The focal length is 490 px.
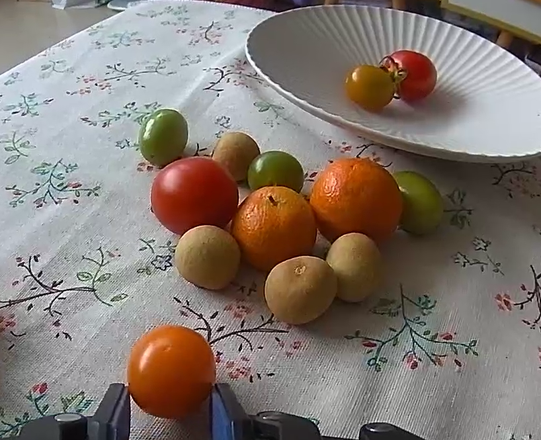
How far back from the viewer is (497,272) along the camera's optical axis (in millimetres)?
218

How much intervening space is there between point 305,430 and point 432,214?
155mm

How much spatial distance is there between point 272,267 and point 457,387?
3.51 inches

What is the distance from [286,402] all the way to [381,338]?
4.8 centimetres

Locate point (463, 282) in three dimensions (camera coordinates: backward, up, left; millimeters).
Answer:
(-211, -26, -89)

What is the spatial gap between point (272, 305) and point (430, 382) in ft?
0.225

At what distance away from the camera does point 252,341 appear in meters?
0.184

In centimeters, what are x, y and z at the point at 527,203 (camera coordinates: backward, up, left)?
(-26.3, 1.4, -15.3)

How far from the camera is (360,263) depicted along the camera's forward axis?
19.1 cm

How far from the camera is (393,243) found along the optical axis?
0.743ft

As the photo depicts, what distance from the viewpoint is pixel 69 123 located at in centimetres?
29.6

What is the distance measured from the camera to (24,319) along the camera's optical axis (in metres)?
0.182

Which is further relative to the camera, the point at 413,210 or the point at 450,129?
the point at 450,129

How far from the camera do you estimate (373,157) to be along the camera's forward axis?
0.914 ft

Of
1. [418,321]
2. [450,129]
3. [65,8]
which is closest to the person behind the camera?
[418,321]

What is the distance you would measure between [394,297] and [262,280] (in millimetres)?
57

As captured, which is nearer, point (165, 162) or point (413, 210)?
point (413, 210)

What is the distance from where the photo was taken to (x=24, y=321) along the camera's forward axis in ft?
0.596

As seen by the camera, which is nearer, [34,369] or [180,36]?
[34,369]

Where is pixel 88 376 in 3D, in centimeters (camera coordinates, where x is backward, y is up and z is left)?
(-16.6, -5.7, 6.6)

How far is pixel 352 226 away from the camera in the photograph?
203 mm

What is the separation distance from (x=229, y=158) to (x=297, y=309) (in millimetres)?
97

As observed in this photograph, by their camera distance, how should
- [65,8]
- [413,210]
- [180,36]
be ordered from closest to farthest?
[413,210]
[180,36]
[65,8]
